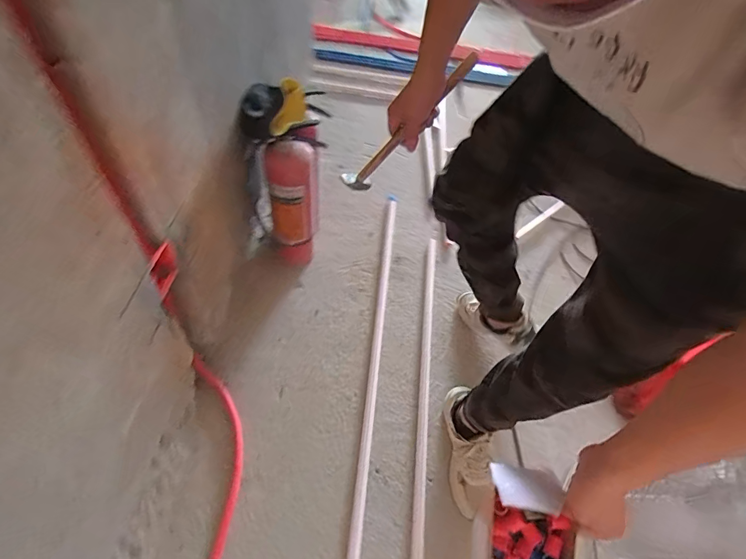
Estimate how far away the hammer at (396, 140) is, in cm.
68.6
